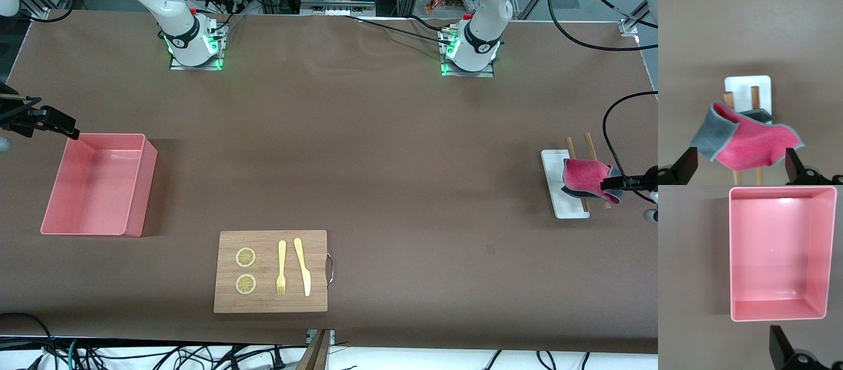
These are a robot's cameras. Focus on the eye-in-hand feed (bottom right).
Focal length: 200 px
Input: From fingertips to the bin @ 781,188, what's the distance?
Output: 38.0 cm
